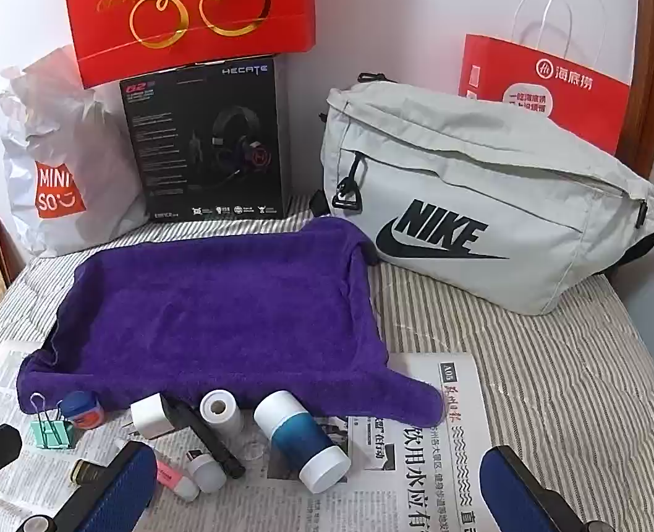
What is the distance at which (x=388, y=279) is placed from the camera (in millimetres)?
431

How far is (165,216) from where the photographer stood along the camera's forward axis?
1.791ft

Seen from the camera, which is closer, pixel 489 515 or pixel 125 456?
pixel 125 456

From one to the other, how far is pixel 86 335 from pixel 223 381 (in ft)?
0.68

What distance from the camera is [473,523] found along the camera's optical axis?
0.681 feet

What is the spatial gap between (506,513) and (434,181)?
348mm

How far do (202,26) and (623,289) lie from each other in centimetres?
73.4

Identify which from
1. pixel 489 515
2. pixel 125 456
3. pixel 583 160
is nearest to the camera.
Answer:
pixel 125 456

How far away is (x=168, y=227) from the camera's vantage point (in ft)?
1.78

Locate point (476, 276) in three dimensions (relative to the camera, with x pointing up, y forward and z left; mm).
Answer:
(-7, 386, -160)

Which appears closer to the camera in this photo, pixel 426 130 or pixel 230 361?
pixel 230 361

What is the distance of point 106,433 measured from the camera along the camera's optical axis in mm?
270

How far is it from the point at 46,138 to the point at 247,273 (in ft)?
1.04

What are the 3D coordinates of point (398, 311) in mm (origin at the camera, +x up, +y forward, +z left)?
(-46, 391, -74)

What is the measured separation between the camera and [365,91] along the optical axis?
408 millimetres

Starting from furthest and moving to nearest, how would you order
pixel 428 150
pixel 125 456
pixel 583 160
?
pixel 428 150, pixel 583 160, pixel 125 456

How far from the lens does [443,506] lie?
22.2 centimetres

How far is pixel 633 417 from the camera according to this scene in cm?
27.0

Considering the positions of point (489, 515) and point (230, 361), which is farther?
point (230, 361)

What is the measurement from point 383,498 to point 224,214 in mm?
438

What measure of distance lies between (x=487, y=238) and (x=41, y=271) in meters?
0.62

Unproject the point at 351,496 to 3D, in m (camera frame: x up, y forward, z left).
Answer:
(-0.162, 0.234, -0.018)

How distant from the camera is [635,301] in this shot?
19.11 inches
